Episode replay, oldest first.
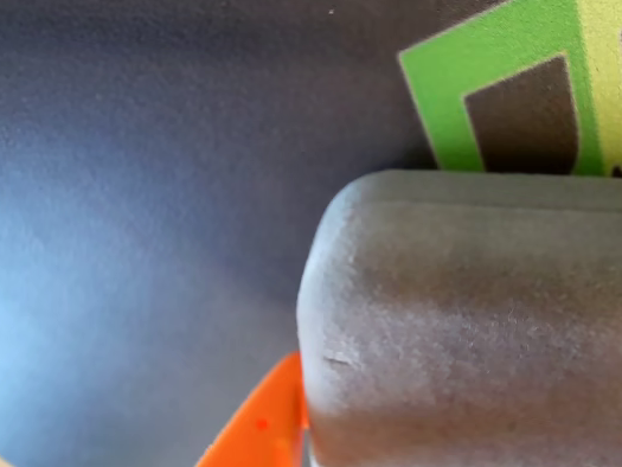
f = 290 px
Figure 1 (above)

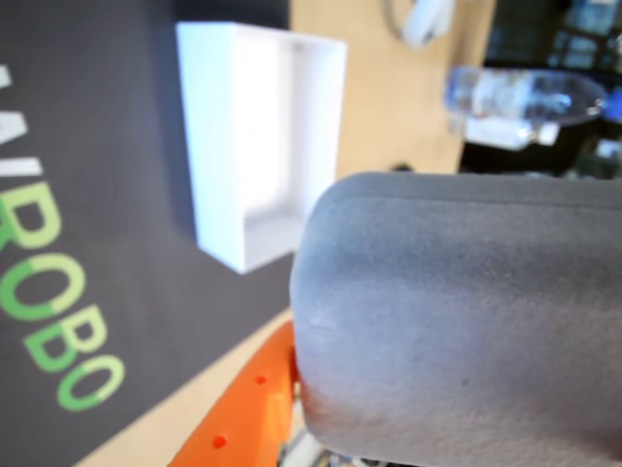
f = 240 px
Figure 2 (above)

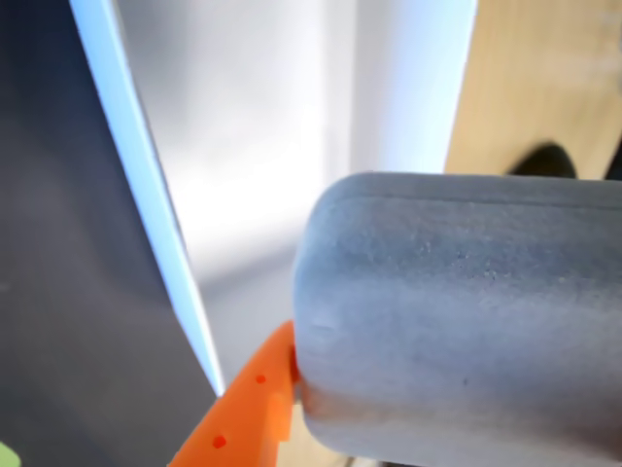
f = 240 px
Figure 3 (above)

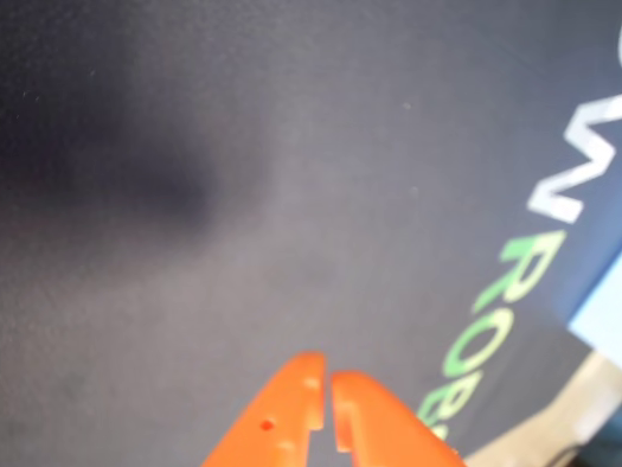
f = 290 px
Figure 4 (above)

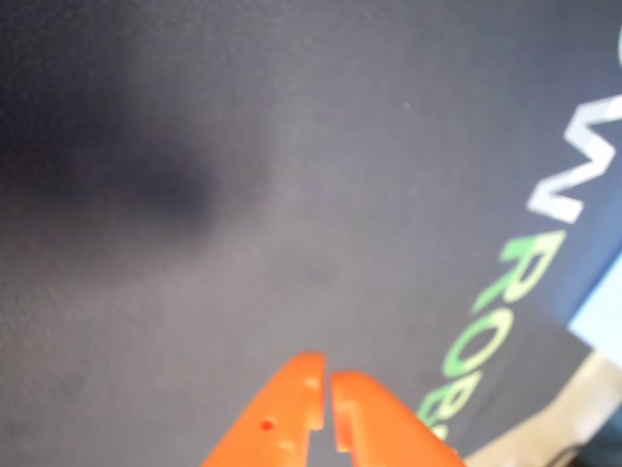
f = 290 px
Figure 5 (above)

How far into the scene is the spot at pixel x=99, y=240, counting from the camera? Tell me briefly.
Maybe 5.2 inches.
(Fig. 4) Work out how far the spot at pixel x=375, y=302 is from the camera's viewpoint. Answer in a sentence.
That's 9.4 inches.
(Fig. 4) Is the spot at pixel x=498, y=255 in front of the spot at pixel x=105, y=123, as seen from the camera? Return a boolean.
False
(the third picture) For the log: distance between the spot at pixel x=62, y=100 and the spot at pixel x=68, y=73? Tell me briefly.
Straight line: 0.8 inches.
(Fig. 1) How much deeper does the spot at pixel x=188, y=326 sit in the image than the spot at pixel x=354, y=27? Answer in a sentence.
My estimate is 2.7 inches.
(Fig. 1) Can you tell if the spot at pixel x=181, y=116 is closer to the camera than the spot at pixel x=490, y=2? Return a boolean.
False
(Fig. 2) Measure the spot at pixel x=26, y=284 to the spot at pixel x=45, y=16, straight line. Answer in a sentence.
I'd say 7.7 inches.
